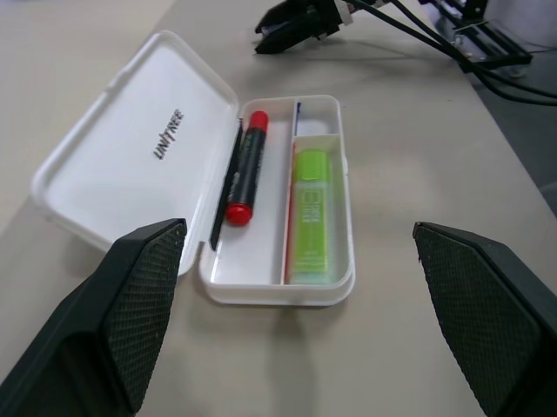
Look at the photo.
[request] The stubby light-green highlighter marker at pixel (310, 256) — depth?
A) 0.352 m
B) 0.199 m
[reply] B
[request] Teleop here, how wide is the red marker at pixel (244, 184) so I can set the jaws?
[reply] 0.016 m
